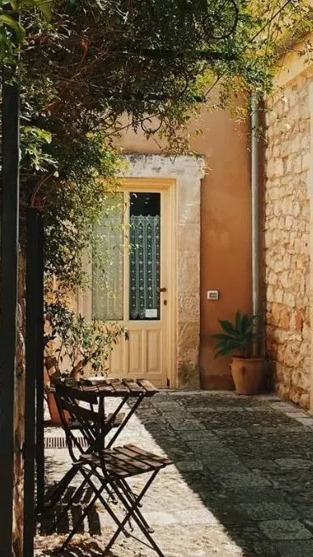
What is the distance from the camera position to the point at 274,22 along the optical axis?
3.95 metres

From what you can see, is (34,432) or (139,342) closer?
(34,432)

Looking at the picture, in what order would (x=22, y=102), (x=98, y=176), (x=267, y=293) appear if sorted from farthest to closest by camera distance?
(x=267, y=293) > (x=98, y=176) > (x=22, y=102)

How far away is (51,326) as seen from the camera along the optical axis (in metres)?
5.00

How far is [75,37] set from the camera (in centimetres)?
248

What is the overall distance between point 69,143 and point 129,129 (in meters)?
5.34

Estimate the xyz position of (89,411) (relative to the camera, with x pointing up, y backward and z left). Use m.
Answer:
(-0.67, -3.90, 0.34)

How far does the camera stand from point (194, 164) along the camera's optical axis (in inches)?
349

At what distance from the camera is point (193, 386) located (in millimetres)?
8854

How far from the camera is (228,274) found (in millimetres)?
9034

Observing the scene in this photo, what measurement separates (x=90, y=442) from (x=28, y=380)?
98cm

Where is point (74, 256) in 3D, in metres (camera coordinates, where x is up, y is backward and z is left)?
(0.14, -4.93, 0.52)

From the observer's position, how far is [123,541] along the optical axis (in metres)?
3.86

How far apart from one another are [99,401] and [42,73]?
2.29m

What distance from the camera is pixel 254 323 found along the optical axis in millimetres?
8890

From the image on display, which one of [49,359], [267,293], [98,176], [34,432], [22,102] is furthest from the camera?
[267,293]

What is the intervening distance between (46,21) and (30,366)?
205cm

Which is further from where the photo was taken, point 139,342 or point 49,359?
point 139,342

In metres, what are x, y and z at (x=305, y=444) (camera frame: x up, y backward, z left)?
(-1.31, -6.04, -1.17)

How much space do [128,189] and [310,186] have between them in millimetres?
2410

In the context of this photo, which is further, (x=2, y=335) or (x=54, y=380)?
(x=54, y=380)

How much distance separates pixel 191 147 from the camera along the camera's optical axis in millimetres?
8854

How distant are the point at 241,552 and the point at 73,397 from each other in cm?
117
